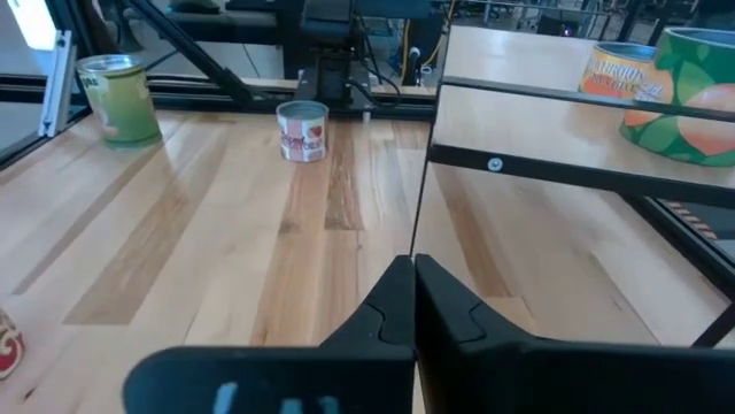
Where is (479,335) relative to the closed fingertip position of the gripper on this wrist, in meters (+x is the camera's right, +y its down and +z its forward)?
(0.007, 0.002, -0.049)

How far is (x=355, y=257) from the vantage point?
0.338 m

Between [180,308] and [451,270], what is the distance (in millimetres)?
224

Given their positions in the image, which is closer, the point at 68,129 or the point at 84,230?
the point at 84,230

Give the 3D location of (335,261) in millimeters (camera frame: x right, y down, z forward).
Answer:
(-31, 47, 331)

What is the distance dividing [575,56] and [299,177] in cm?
34.4

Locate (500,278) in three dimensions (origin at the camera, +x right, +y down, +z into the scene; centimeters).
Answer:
(11.5, 6.2, 32.6)

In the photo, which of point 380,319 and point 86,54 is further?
point 86,54

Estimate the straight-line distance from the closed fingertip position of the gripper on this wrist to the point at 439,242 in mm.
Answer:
260

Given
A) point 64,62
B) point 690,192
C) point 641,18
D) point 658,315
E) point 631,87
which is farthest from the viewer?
point 641,18

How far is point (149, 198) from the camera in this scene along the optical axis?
0.390 m

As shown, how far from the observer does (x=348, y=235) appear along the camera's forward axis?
14.26 inches

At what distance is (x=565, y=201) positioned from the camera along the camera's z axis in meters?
0.438

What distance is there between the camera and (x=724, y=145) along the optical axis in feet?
0.630

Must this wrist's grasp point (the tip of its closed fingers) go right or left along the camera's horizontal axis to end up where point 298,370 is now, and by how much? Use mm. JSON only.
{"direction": "left", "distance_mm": 17}

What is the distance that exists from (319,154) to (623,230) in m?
0.363

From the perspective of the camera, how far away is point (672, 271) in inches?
13.68

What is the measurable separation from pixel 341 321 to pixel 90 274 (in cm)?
21.2

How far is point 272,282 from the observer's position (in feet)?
1.003

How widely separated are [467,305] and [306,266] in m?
0.266

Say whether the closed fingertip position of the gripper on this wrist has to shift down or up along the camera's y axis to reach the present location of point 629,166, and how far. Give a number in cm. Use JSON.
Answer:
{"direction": "up", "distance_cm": 4.1}

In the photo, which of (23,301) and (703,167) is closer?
(703,167)

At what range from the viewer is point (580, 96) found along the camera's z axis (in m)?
0.177

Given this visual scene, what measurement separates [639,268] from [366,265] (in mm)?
260

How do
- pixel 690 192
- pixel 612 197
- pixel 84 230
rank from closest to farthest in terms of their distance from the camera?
pixel 690 192 → pixel 84 230 → pixel 612 197

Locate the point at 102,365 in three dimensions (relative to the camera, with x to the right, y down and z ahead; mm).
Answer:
(-175, 102, 238)

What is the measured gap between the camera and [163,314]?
27.2 cm
